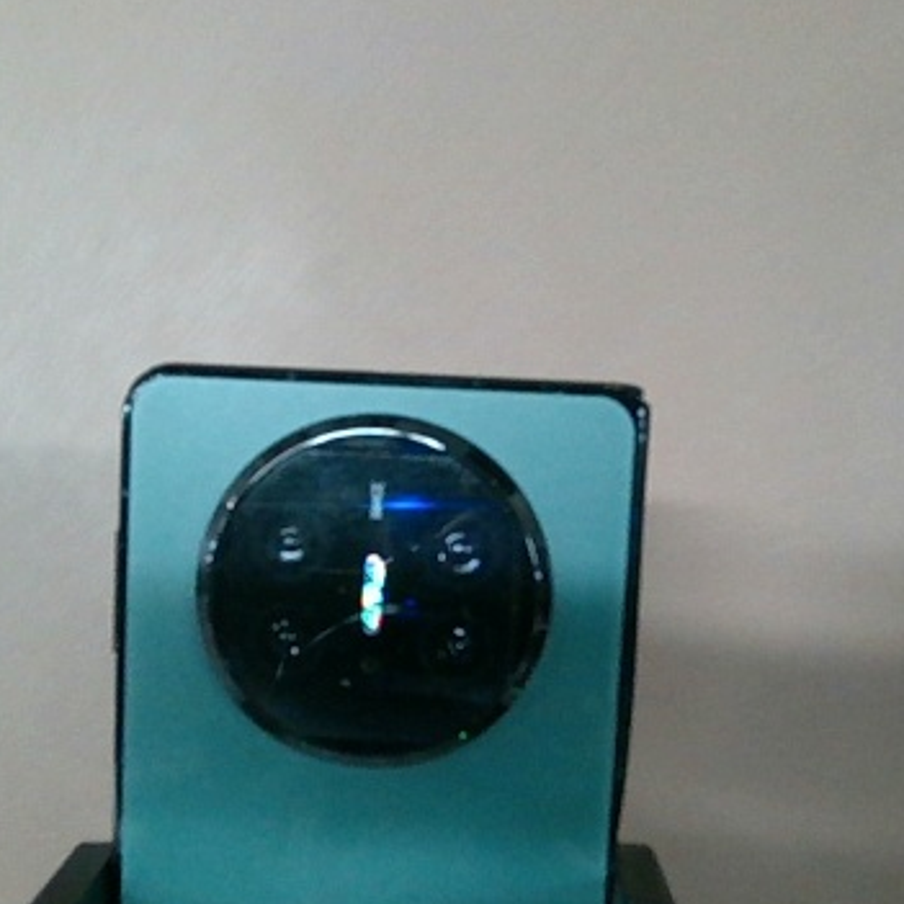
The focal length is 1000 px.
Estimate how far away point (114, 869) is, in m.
0.15
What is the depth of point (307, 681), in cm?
13.3
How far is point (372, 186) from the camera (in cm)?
22.1
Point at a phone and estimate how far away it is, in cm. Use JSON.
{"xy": [374, 603], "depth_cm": 13.2}
